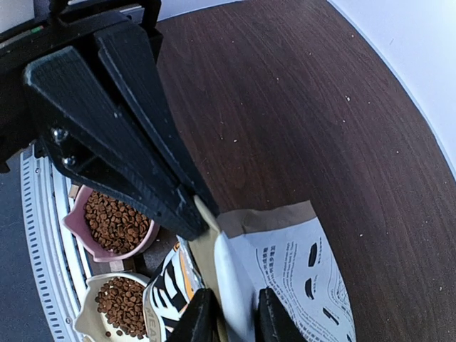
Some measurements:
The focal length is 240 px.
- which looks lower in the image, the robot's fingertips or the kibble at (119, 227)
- The robot's fingertips
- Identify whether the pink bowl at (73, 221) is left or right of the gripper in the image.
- Left
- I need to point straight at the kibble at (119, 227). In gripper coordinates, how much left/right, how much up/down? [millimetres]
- 147 mm left, then 96 mm down
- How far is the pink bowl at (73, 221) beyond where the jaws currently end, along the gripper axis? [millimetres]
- 161 mm
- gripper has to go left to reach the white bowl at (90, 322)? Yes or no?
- Yes
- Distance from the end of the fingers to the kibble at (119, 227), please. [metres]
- 0.242 m
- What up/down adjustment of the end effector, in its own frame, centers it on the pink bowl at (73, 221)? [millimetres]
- 88 mm down
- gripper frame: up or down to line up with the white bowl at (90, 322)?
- Down
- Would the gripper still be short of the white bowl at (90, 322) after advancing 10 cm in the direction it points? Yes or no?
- No
